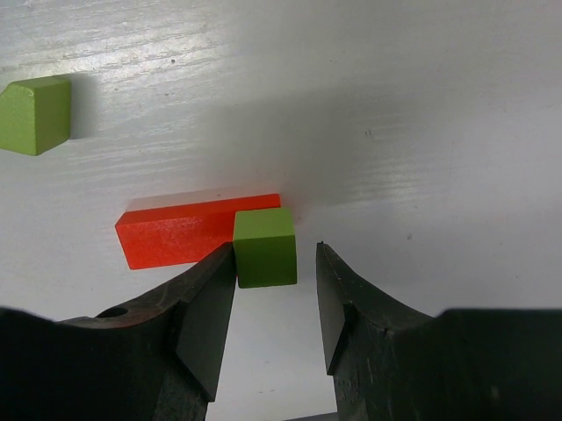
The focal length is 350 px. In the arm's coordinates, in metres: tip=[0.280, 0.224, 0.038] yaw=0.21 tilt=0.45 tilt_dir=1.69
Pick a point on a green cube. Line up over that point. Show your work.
Green cube: at (264, 231)
Going straight down, the gripper lands at: (275, 252)
Error right in the image ≈ -0.004 m
Error up in the image ≈ 0.013 m
Image right, in the arm's axes = (cos(yaw), sin(yaw)) = (cos(0.21), sin(0.21)) = (0.978, 0.208)
Image up, in the arm's axes = (-sin(yaw), cos(yaw)) = (-0.208, 0.978)
Move = error right × image right + error up × image up = -0.004 × (0.978, 0.208) + 0.013 × (-0.208, 0.978) = (-0.007, 0.012) m
New position = tip + move = (0.280, 0.224) + (-0.007, 0.012) = (0.273, 0.236) m
Length of the move = √((-0.007)² + 0.012²) = 0.014 m
Lined up before moving (within 0.02 m)? 0.014 < 0.02, so yes
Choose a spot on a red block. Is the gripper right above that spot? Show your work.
Red block: at (169, 236)
Going straight down, the gripper lands at: (275, 252)
Error right in the image ≈ -0.050 m
Error up in the image ≈ 0.001 m
Image right, in the arm's axes = (cos(yaw), sin(yaw)) = (cos(0.21), sin(0.21)) = (0.978, 0.208)
Image up, in the arm's axes = (-sin(yaw), cos(yaw)) = (-0.208, 0.978)
Move = error right × image right + error up × image up = -0.050 × (0.978, 0.208) + 0.001 × (-0.208, 0.978) = (-0.049, -0.009) m
New position = tip + move = (0.280, 0.224) + (-0.049, -0.009) = (0.231, 0.215) m
Length of the move = √((-0.049)² + (-0.009)²) = 0.050 m
Lined up (within 0.02 m)? 0.050 ≥ 0.02, so no
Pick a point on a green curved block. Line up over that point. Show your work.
Green curved block: at (33, 104)
Going straight down, the gripper lands at: (275, 252)
Error right in the image ≈ -0.084 m
Error up in the image ≈ 0.063 m
Image right, in the arm's axes = (cos(yaw), sin(yaw)) = (cos(0.21), sin(0.21)) = (0.978, 0.208)
Image up, in the arm's axes = (-sin(yaw), cos(yaw)) = (-0.208, 0.978)
Move = error right × image right + error up × image up = -0.084 × (0.978, 0.208) + 0.063 × (-0.208, 0.978) = (-0.095, 0.044) m
New position = tip + move = (0.280, 0.224) + (-0.095, 0.044) = (0.185, 0.268) m
Length of the move = √((-0.095)² + 0.044²) = 0.105 m
Lined up before moving (within 0.02 m)? 0.105 ≥ 0.02, so no
